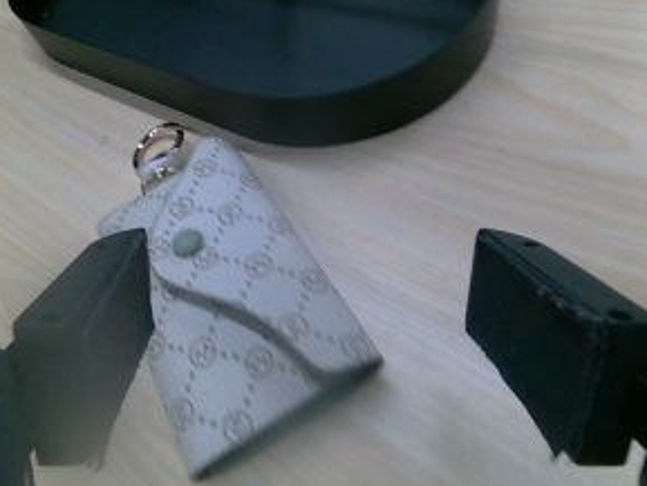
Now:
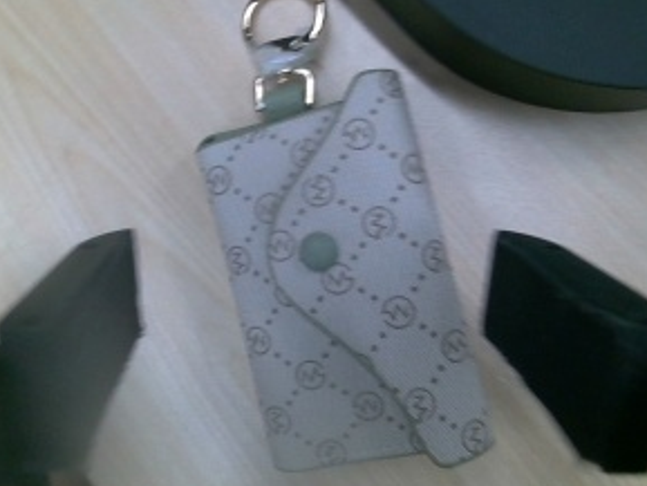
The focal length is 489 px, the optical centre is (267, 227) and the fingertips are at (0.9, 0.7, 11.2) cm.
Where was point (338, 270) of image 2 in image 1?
[204, 250]
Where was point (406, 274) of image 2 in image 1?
[259, 239]
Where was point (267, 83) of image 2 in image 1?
[148, 177]
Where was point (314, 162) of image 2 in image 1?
[176, 190]
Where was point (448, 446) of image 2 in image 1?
[328, 354]
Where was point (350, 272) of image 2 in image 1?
[214, 249]
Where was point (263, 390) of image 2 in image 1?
[163, 392]
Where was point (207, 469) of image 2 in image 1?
out of view
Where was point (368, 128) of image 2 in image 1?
[211, 163]
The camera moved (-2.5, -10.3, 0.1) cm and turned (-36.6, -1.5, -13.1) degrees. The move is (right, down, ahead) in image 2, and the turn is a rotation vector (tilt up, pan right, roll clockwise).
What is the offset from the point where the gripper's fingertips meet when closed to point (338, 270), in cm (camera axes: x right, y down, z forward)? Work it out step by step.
Match in image 1: (204, 250)
Lens distortion: small
With the camera's turn undone = (204, 250) rotated by (36.6, 1.5, 13.1) degrees = (243, -116)
Shift in y = -116 - 270 = -386 px
Pixels from centre = -116 - 227 = -343 px
Depth = (focal length · move down - pixels from centre · move ahead) / shift = (489 · (-10.3) - (-343) · 0.1) / (-386) = (-5036.7 - (-34.3)) / (-386) = -5002.4 / (-386) = 13.0 cm
Right of the camera = (x - centre x) · depth / focal length = (338 - 267) · 13.0 / 489 = 1.9 cm
Down from the camera = (y - centre y) · depth / focal length = (270 - 227) · 13.0 / 489 = 1.1 cm
Offset = (right, down, depth) - fingertips = (1.9, 1.1, 13.0) - (0.9, 0.7, 11.2) = (1.0, 0.4, 1.8) cm
Would closing now pinch that exact spot? no
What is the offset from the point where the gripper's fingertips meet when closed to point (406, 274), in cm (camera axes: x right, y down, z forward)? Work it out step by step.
Match in image 1: (259, 239)
Lens distortion: small
With the camera's turn undone = (259, 239) rotated by (36.6, 1.5, 13.1) degrees = (311, -116)
Shift in y = -116 - 274 = -390 px
Pixels from centre = -116 - 227 = -343 px
Depth = (focal length · move down - pixels from centre · move ahead) / shift = (489 · (-10.3) - (-343) · 0.1) / (-390) = (-5036.7 - (-34.3)) / (-390) = -5002.4 / (-390) = 12.8 cm
Right of the camera = (x - centre x) · depth / focal length = (406 - 267) · 12.8 / 489 = 3.6 cm
Down from the camera = (y - centre y) · depth / focal length = (274 - 227) · 12.8 / 489 = 1.2 cm
Offset = (right, down, depth) - fingertips = (3.6, 1.2, 12.8) - (0.9, 0.7, 11.2) = (2.7, 0.5, 1.6) cm
Would closing now pinch that exact spot? maybe
